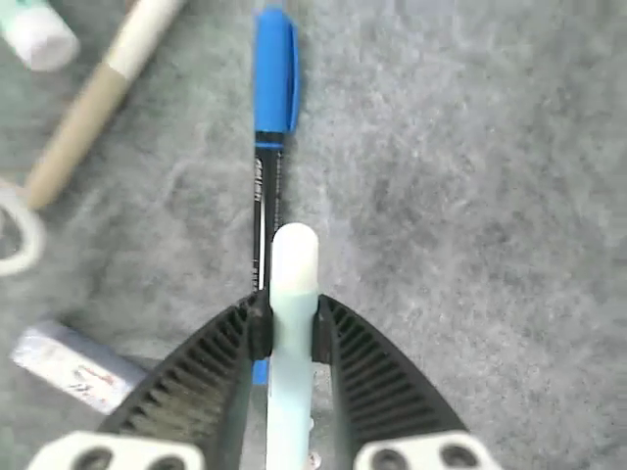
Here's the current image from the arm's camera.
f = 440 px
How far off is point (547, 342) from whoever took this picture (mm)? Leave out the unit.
184

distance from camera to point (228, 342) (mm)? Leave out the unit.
110

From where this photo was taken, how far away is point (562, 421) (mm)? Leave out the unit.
188

